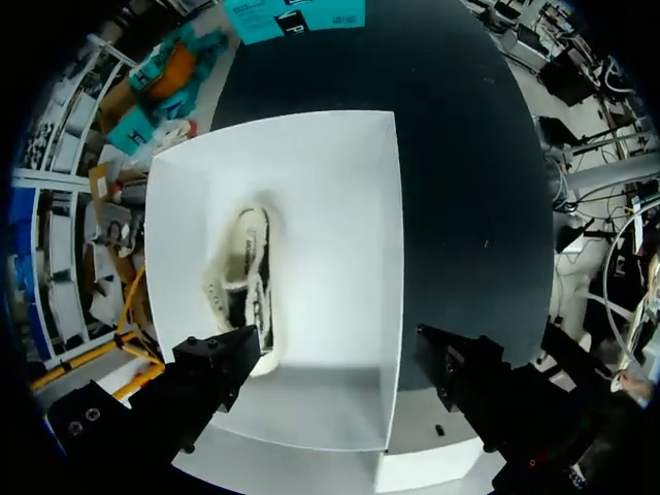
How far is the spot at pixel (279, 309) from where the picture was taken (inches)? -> Roughly 12.6 in from the viewpoint.
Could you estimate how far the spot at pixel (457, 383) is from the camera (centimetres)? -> Its depth is about 6.1 cm.
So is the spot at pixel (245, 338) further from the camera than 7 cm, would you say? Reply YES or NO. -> YES
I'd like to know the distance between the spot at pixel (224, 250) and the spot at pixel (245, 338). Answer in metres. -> approx 0.226 m
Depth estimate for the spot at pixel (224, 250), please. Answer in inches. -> Looks like 10.9 in.
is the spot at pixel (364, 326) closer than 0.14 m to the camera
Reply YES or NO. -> NO
